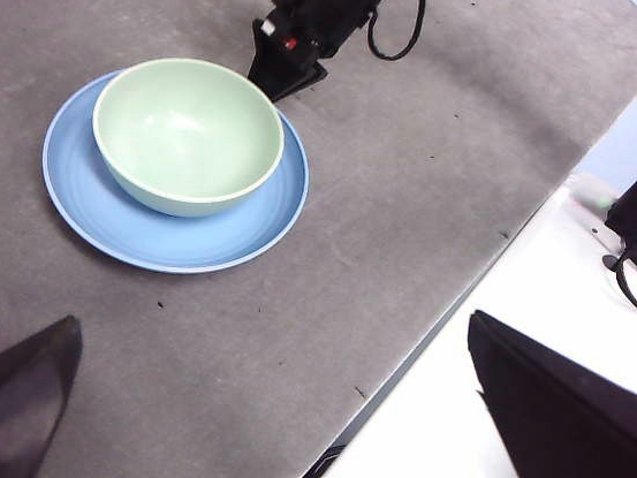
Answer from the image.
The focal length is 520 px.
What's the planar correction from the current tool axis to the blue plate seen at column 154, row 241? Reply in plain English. In the end effector's frame, pointing the fingers straight at the blue plate seen at column 154, row 241 calls for a shift of 97 mm left and 102 mm down.
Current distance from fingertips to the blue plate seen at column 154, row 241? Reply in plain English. Distance from the claw tips to the blue plate seen at column 154, row 241 is estimated at 305 mm.
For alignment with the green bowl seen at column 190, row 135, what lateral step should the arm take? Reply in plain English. The off-center distance of the green bowl seen at column 190, row 135 from the gripper centerline is 78 mm left.
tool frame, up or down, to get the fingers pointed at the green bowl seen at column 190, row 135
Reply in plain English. For pointing at the green bowl seen at column 190, row 135, the required vertical shift in the tool frame is down.
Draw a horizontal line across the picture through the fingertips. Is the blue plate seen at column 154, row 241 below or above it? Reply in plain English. The blue plate seen at column 154, row 241 appears above the fingertips in the picture.
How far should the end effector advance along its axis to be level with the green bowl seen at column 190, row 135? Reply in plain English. Along the tool axis, the green bowl seen at column 190, row 135 sits beyond the tool tip by 348 mm.
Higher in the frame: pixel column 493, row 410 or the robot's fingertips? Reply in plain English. In the frame, the robot's fingertips appear higher than pixel column 493, row 410.
